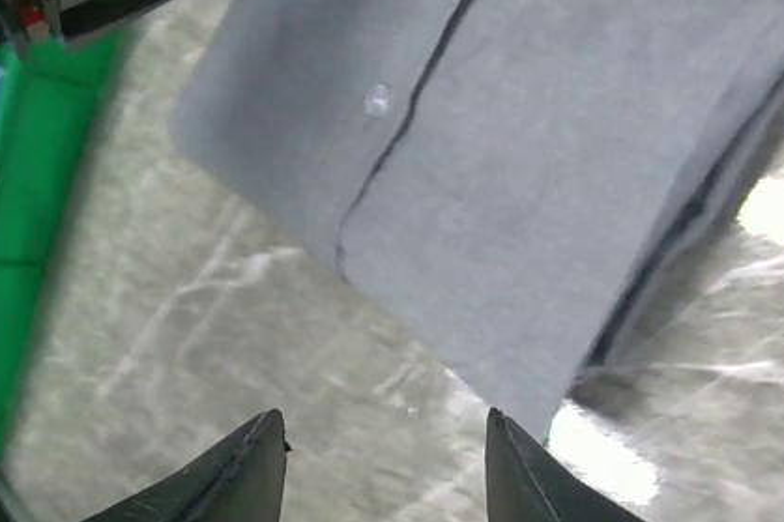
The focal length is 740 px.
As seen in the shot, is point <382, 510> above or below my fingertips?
Below.
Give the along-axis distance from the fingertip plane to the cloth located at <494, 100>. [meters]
Around 0.148 m.
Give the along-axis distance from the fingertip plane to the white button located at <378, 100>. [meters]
Around 0.168 m.
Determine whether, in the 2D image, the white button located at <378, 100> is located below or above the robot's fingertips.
Above.
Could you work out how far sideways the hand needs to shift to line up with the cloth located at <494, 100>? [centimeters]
Right by 3.5 cm.
